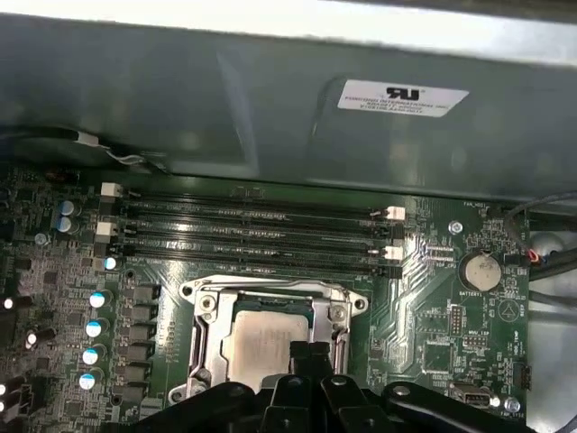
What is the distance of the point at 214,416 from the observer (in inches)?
3.90

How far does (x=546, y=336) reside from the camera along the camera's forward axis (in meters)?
0.212

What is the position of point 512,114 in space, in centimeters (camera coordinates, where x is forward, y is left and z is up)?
(9.5, -6.1, 2.9)

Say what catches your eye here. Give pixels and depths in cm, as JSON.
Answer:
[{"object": "dull silver-beige square cpu", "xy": [259, 346], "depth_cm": 18.5}]

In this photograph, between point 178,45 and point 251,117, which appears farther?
point 251,117

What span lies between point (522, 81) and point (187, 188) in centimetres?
16.2

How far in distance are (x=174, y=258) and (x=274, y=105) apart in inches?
4.72

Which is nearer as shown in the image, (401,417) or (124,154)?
(401,417)

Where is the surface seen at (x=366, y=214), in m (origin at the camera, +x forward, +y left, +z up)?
(0.197, -0.044, 0.003)

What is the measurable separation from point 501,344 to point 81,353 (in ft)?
0.752

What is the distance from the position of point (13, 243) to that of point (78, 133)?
0.290 feet

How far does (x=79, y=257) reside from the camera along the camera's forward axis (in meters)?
0.194

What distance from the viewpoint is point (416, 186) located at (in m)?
0.185

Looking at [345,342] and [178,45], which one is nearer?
[178,45]

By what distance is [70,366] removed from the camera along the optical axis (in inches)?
7.42

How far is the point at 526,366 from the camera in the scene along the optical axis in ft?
0.636

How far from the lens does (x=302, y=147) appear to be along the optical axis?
0.460 ft

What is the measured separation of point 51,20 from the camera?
74mm
